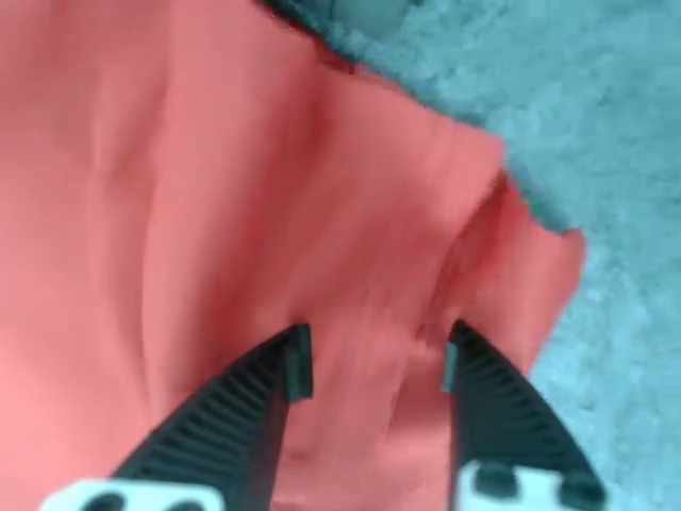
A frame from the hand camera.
Q: depth check: point <533, 269> beyond point <670, 458>?
[A] Yes [B] No
A: B
Q: How far back from the lens is point <194, 78>?
[A] 157 millimeters [B] 69 millimeters [C] 45 millimeters [D] 104 millimeters
A: D
Q: Camera-to-point <154, 30> range?
[A] 201 millimeters [B] 103 millimeters [C] 53 millimeters [D] 393 millimeters
A: B
